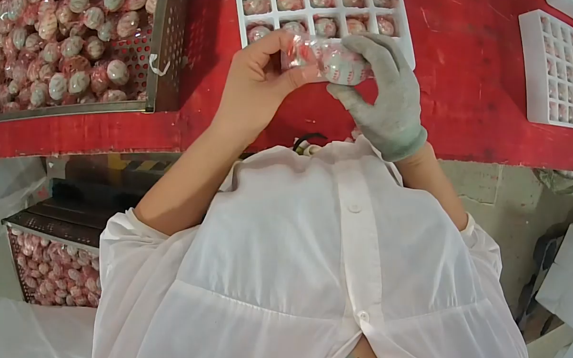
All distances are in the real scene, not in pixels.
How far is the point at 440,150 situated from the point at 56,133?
3.009 ft

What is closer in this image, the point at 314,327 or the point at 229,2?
the point at 314,327

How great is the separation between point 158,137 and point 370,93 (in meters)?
0.46

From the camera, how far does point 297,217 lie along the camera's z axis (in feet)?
0.71

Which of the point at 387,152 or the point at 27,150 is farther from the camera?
the point at 27,150

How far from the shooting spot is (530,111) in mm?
580

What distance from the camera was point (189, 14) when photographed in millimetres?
524

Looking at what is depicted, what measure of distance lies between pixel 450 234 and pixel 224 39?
54.2 centimetres

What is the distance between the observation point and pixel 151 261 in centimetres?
25.4

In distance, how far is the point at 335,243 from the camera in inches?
8.57

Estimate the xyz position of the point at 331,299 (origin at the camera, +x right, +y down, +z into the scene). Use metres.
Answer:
(0.031, 0.081, 0.187)

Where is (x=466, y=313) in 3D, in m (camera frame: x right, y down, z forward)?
(0.145, 0.107, 0.185)

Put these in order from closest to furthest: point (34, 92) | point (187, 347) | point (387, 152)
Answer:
point (187, 347)
point (387, 152)
point (34, 92)

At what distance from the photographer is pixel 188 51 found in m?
0.54

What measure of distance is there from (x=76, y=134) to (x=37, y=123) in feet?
0.51

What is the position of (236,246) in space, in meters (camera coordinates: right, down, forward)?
(-0.036, 0.048, 0.205)

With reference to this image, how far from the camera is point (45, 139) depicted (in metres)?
0.57

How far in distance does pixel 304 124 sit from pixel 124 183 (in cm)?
111.6

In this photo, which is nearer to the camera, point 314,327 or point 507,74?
point 314,327

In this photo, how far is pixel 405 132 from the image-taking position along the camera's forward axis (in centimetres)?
28.1

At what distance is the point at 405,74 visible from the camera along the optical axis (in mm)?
256

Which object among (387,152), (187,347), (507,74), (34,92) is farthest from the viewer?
(507,74)

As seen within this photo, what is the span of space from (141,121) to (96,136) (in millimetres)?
130
